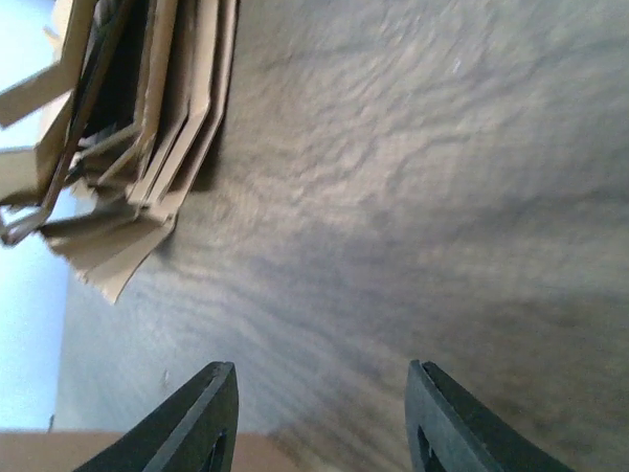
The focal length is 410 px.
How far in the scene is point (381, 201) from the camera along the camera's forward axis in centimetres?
12.7

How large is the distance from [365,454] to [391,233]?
0.068m

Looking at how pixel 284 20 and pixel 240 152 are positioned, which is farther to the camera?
pixel 240 152

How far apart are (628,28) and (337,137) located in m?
0.086

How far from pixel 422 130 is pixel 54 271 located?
765mm

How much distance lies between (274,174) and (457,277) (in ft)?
0.328

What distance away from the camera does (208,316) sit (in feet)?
0.725

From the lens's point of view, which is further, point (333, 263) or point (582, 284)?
point (333, 263)

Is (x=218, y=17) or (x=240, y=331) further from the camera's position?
(x=218, y=17)

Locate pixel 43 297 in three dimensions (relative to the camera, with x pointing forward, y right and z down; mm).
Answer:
(697, -467, 106)

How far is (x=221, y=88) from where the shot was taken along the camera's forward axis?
222mm

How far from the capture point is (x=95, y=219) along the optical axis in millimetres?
300

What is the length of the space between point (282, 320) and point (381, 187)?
0.071m

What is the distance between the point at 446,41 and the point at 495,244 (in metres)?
0.059

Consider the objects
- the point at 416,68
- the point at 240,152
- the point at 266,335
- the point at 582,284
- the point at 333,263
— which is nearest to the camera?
the point at 582,284

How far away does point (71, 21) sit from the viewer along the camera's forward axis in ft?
0.662

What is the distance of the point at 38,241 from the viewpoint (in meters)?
0.686

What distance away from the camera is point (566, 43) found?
0.286 ft

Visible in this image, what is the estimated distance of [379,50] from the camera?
0.436ft

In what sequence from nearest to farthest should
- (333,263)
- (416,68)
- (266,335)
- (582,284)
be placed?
1. (582,284)
2. (416,68)
3. (333,263)
4. (266,335)

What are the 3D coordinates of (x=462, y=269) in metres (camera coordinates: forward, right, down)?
(0.103, 0.037, 0.008)

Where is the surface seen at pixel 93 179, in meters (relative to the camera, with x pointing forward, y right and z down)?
(0.263, -0.143, -0.037)

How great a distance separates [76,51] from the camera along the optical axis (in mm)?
209
